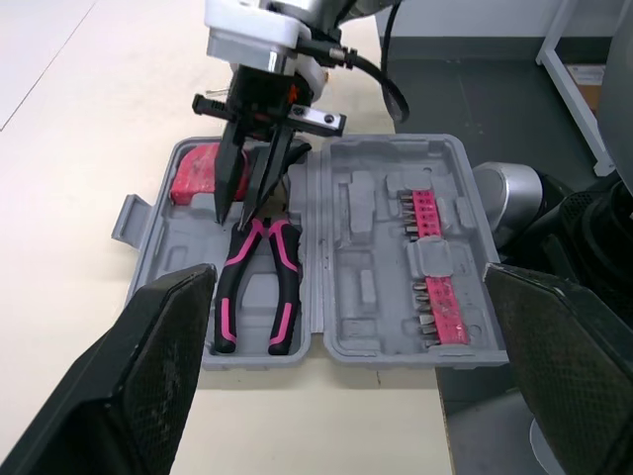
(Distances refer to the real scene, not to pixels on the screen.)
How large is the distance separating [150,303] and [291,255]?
20.0cm

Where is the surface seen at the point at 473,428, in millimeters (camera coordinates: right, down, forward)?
(131, 160, 323)

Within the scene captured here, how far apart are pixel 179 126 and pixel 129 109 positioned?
0.066 meters

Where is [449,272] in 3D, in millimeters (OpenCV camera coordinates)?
(88, 23, 256)

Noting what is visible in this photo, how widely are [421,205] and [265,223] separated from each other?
0.118m

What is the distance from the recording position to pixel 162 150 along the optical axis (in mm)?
359

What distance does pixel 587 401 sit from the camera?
0.065 metres

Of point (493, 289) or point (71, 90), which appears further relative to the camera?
point (71, 90)

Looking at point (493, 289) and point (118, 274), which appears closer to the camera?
point (493, 289)

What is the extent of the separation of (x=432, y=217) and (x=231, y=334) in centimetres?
16.4

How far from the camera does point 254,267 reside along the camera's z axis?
0.903 ft

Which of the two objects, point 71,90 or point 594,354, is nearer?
point 594,354

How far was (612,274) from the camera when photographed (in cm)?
26.9

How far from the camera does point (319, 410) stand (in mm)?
228

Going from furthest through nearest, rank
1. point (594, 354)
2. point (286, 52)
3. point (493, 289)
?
point (286, 52) > point (493, 289) > point (594, 354)

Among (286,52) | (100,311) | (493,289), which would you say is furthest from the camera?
(100,311)

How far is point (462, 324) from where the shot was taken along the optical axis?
0.241 meters

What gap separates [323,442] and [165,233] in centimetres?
18.1

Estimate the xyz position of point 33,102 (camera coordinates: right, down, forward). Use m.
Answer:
(-0.302, -0.145, 0.410)

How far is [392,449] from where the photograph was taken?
0.710ft

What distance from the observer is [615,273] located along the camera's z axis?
0.879 ft

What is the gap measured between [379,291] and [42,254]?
0.833 ft

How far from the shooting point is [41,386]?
236 mm
